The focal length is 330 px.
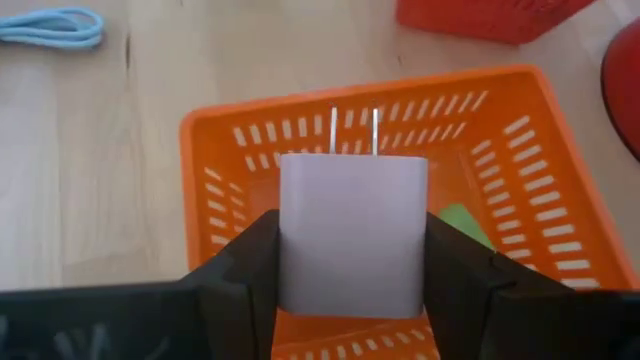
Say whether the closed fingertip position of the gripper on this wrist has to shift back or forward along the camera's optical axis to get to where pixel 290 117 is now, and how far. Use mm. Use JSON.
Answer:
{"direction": "forward", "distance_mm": 27}

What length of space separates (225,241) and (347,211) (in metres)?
0.066

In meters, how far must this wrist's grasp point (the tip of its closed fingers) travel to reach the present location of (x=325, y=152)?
0.066

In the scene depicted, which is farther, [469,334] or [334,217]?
[334,217]

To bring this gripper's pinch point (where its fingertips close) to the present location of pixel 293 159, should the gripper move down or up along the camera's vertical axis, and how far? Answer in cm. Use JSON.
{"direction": "up", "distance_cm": 2.4}

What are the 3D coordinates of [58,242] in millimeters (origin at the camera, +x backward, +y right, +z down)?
(-165, -133, 32)

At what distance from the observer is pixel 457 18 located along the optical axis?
19.2 cm

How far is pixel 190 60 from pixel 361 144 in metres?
0.121

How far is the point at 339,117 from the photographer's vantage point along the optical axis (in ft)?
0.472

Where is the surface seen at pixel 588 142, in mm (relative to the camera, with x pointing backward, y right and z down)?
(-195, 163, -22)

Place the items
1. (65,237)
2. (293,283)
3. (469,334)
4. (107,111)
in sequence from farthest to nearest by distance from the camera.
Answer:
(107,111)
(65,237)
(293,283)
(469,334)

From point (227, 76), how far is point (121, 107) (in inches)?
2.52

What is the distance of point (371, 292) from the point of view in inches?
3.35

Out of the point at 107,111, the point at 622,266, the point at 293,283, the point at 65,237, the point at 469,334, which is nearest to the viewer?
the point at 469,334

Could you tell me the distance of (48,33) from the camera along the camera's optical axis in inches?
7.48

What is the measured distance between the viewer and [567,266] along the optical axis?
13.7 cm

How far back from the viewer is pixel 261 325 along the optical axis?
69mm

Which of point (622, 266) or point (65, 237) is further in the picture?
point (65, 237)

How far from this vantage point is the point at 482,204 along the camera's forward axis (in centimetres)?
17.6

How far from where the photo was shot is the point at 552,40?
21.7 centimetres

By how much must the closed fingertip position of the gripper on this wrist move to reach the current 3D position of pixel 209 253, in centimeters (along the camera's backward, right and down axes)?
(-0.7, -4.9, 0.8)

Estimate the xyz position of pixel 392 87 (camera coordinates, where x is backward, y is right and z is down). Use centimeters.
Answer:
(-13.4, 3.1, -3.8)

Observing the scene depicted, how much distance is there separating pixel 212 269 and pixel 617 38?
28.0cm

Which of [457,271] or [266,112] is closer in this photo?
[457,271]

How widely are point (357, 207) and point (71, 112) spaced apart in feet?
0.621

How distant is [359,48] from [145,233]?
0.546 feet

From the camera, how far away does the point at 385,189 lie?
8.8 centimetres
